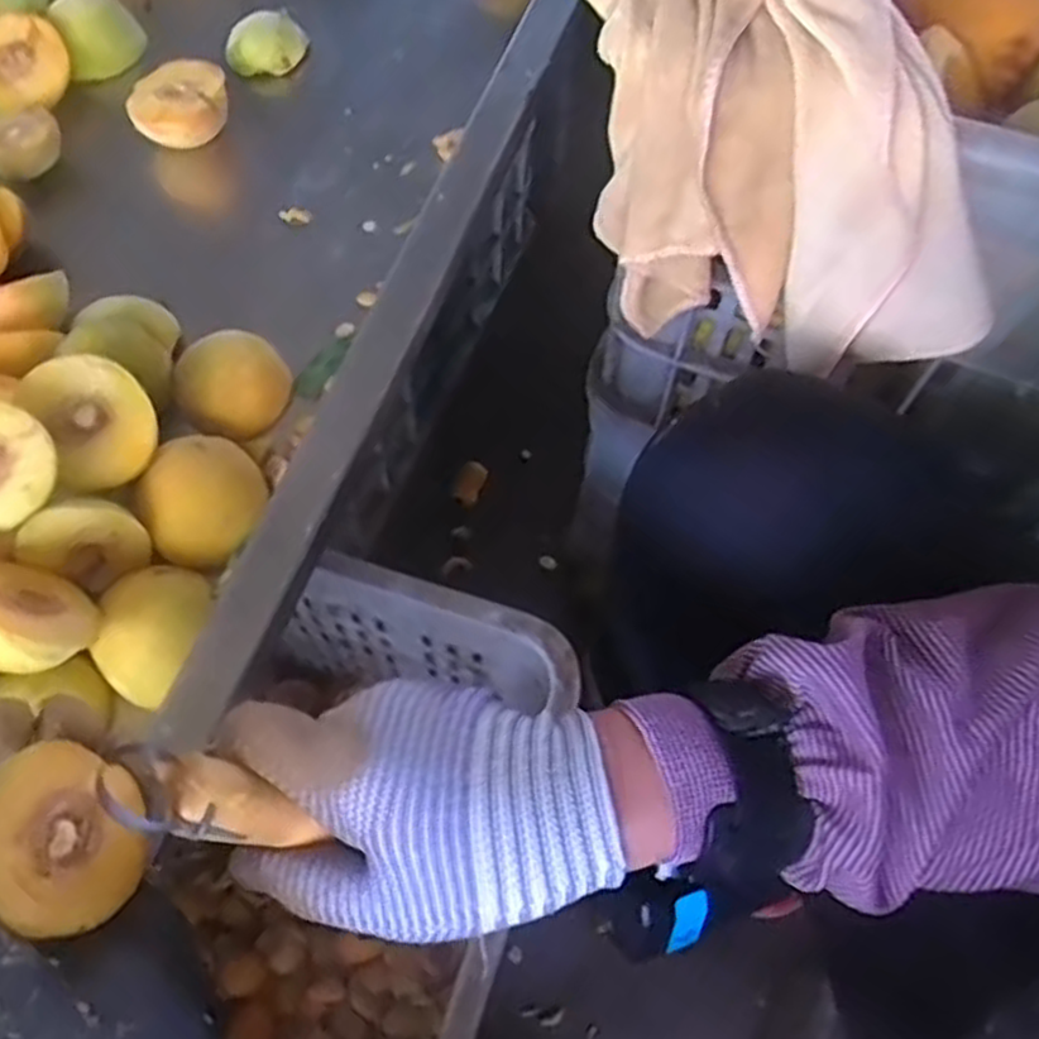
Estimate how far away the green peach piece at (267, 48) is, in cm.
60.2
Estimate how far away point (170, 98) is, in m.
0.562
